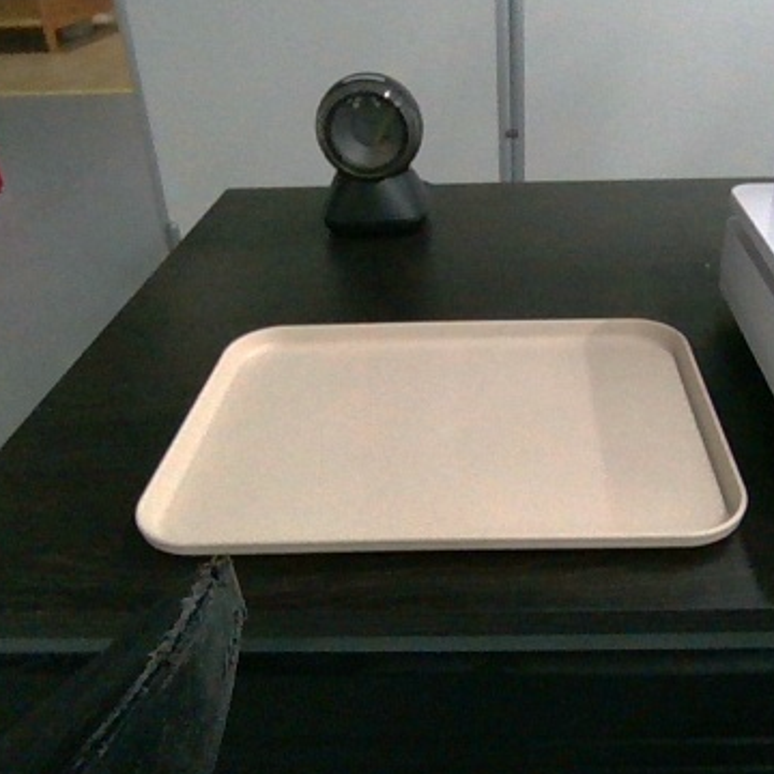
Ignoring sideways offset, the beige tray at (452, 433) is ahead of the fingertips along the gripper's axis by 13.4 inches.
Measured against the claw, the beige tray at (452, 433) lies left.
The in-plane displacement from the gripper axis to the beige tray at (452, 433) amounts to 1.6 inches to the left and 8.4 inches down.
